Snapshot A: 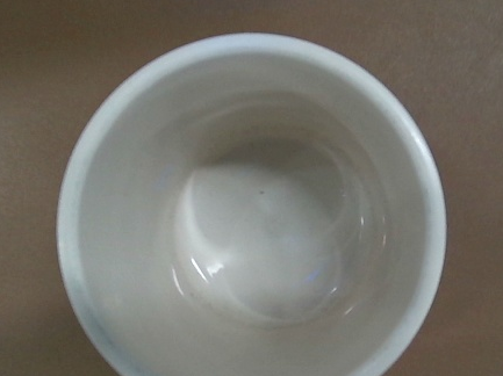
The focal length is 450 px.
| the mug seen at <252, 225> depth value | 184 mm |
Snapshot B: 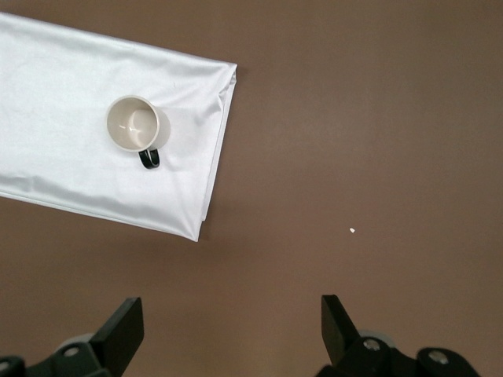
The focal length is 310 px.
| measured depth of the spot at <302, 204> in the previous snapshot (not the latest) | 184 mm |
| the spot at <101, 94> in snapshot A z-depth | 221 mm |
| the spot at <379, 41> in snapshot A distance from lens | 198 mm |
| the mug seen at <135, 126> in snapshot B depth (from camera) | 597 mm |
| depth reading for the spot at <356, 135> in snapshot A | 150 mm |
